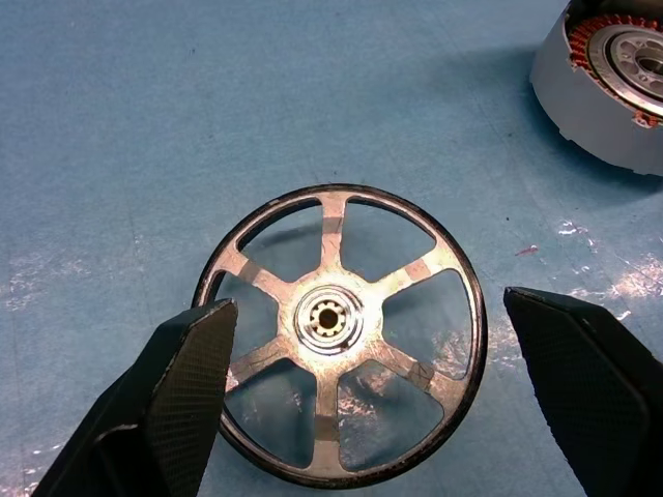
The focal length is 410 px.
I want to know how far the spoked rotor at x=340, y=331 is from the camera.
Answer:
104 mm
Is the point at x=625, y=475 less than 40 mm out from the lens?
Answer:
no
If I'm looking through this camera, how far away is the point at x=31, y=129?
Answer:
158 mm
The point at x=108, y=372: how much farther than the point at x=574, y=315?
Answer:
51 mm
